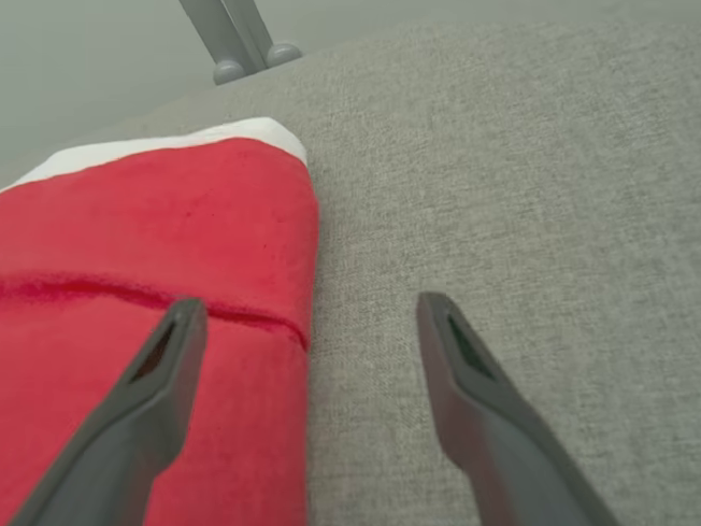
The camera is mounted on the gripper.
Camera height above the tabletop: 13.5 cm
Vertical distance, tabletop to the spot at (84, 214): 4.4 cm
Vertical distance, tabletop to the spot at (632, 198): 0.0 cm
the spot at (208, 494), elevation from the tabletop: 3.1 cm
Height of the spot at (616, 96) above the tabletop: 0.0 cm
